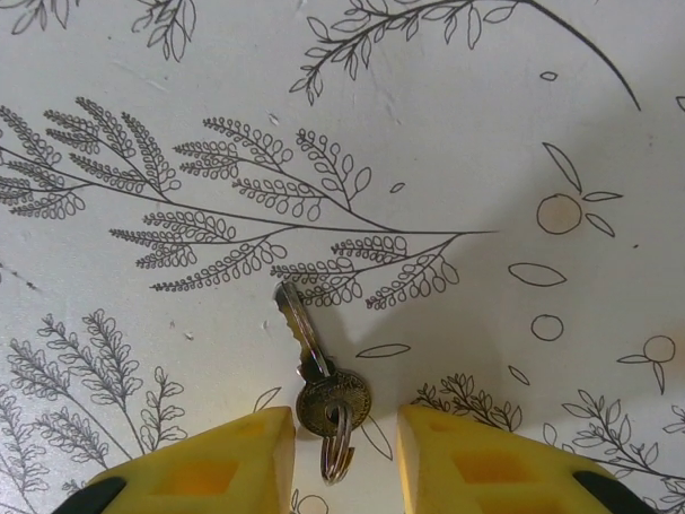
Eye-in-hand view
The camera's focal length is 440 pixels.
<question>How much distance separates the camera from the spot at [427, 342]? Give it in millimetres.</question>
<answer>about 90 millimetres</answer>
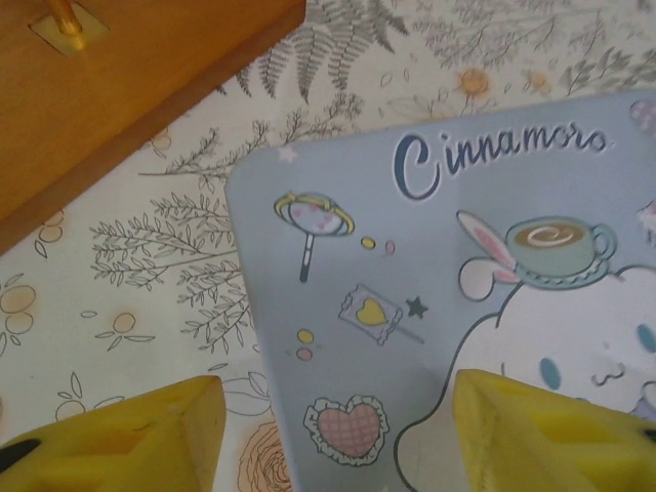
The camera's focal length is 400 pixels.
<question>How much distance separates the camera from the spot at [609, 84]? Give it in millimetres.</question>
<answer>about 259 millimetres</answer>
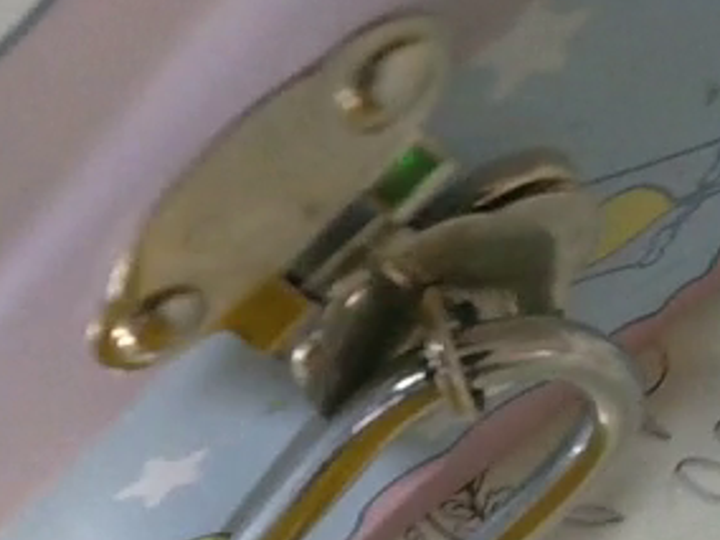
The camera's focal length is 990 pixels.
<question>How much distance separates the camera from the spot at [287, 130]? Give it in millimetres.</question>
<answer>about 46 millimetres</answer>
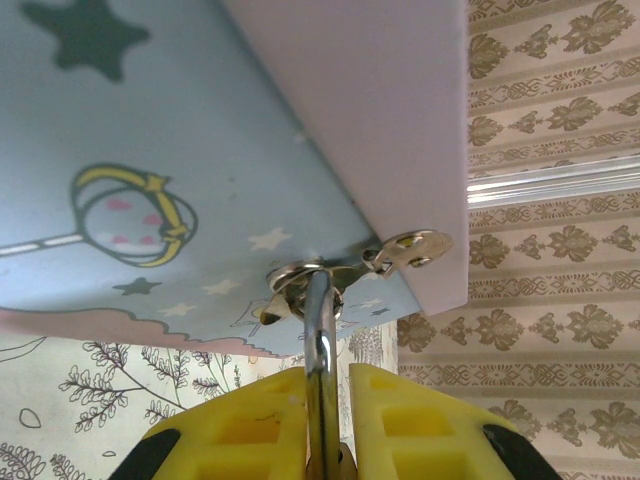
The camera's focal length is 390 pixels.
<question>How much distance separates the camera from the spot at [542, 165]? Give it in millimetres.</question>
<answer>about 683 millimetres</answer>
